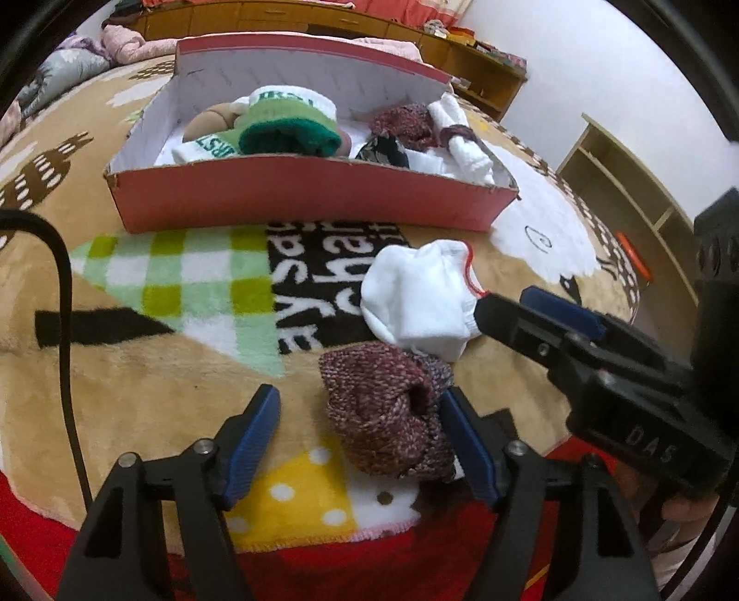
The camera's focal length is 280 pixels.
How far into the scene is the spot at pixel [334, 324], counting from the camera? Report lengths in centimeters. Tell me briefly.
Around 14 cm.
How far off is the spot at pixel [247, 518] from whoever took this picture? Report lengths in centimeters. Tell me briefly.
Estimated at 9 cm.
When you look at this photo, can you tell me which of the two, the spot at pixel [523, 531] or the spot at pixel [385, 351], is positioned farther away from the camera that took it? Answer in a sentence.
The spot at pixel [385, 351] is deeper.
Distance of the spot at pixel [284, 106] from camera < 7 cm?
no
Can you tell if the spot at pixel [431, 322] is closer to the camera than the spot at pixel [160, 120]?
yes
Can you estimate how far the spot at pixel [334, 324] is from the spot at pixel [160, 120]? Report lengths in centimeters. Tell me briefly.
Estimated: 22 cm.
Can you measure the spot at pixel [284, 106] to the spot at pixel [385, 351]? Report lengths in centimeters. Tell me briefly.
Around 13 cm.
